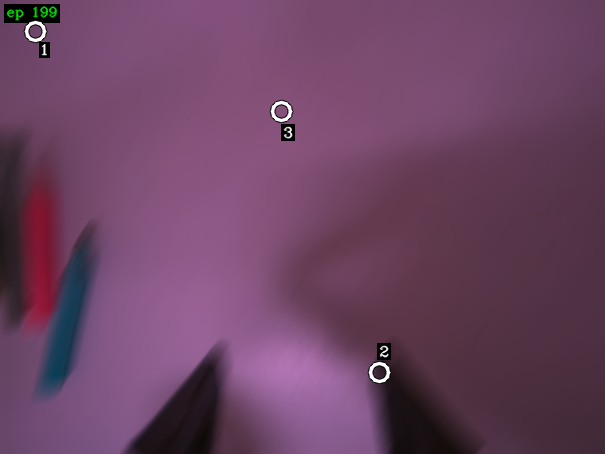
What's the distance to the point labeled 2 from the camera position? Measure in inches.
3.6 in
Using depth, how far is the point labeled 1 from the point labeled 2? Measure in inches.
13.6 in
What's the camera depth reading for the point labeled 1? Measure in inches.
8.2 in
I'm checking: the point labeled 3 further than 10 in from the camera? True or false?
false
